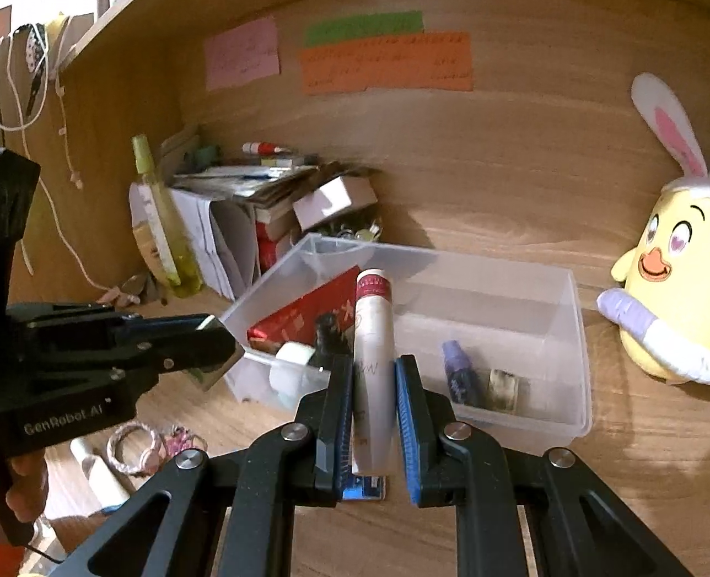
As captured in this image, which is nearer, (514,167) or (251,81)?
(514,167)

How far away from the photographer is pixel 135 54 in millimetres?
358

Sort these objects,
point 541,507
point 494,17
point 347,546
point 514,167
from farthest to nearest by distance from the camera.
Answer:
1. point 514,167
2. point 494,17
3. point 347,546
4. point 541,507

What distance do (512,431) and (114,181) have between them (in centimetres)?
57.0

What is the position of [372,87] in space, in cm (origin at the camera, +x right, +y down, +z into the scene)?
(1.8, -22.7, 33.7)

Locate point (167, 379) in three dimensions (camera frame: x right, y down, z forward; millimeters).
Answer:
(-193, 93, 302)

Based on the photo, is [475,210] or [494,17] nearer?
[494,17]

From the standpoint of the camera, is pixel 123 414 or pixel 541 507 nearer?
pixel 541 507

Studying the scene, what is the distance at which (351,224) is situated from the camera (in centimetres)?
39.5

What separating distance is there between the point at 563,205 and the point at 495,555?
14.20 inches

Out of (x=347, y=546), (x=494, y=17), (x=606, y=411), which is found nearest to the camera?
(x=347, y=546)

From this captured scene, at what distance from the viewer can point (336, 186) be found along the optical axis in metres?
0.352

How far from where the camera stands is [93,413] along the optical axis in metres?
0.083

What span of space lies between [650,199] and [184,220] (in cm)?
53.7

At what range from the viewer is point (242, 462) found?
0.242ft

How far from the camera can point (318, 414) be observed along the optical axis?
0.092 metres

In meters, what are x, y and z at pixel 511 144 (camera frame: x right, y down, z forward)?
(0.162, -0.149, 0.304)

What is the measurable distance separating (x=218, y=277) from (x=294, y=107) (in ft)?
0.779

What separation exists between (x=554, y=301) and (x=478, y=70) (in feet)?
0.783

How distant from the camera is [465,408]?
0.165 metres

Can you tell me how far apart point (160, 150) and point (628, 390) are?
2.008 feet

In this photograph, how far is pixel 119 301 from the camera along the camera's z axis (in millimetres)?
425

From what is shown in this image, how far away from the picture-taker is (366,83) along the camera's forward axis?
1.104 feet
